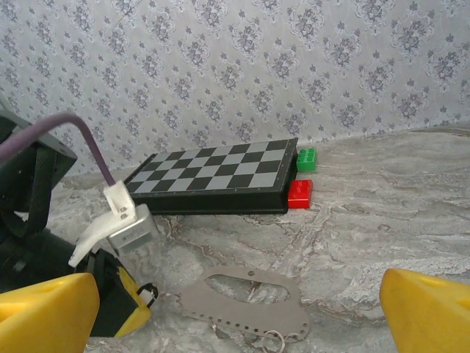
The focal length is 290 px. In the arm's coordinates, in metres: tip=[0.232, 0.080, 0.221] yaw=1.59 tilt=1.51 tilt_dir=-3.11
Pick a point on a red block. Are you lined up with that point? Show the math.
Red block: at (299, 198)
Where the gripper would land if lowered straight down: below the picture
Gap right in the picture ≈ 0.047 m
Gap up in the picture ≈ 0.305 m
Picture right, in the arm's axes = (cos(yaw), sin(yaw)) = (cos(1.59), sin(1.59)) = (-0.019, 1.000)
Picture up, in the arm's axes = (-sin(yaw), cos(yaw)) = (-1.000, -0.019)
Move = gap right × picture right + gap up × picture up = 0.047 × (-0.019, 1.000) + 0.305 × (-1.000, -0.019) = (-0.306, 0.041) m
Target = tip + move = (0.232, 0.080) + (-0.306, 0.041) = (-0.074, 0.121) m
Distance to move = √((-0.306)² + 0.041²) = 0.309 m
Lined up (within 0.02 m)? 0.309 ≥ 0.02, so no
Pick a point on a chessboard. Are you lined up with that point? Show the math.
Chessboard: at (239, 179)
Where the gripper would land if lowered straight down: below the picture
Gap right in the picture ≈ -0.040 m
Gap up in the picture ≈ 0.362 m
Picture right, in the arm's axes = (cos(yaw), sin(yaw)) = (cos(1.59), sin(1.59)) = (-0.019, 1.000)
Picture up, in the arm's axes = (-sin(yaw), cos(yaw)) = (-1.000, -0.019)
Move = gap right × picture right + gap up × picture up = -0.040 × (-0.019, 1.000) + 0.362 × (-1.000, -0.019) = (-0.361, -0.047) m
Target = tip + move = (0.232, 0.080) + (-0.361, -0.047) = (-0.129, 0.033) m
Distance to move = √((-0.361)² + (-0.047)²) = 0.364 m
Lined up (within 0.02 m)? 0.364 ≥ 0.02, so no
